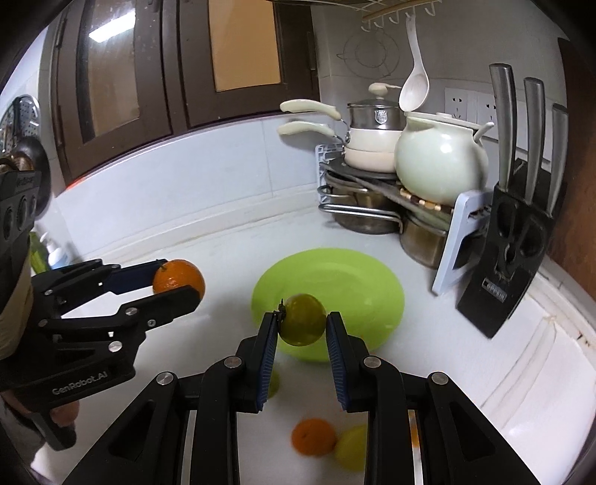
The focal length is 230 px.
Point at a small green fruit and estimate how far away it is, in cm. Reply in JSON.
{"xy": [303, 325], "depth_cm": 11.5}
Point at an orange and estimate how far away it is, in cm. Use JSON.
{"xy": [314, 437], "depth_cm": 15.7}
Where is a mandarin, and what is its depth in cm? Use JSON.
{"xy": [179, 280], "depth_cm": 13.8}
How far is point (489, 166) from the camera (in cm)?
25.8
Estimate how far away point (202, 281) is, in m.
0.15
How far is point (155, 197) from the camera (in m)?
0.46
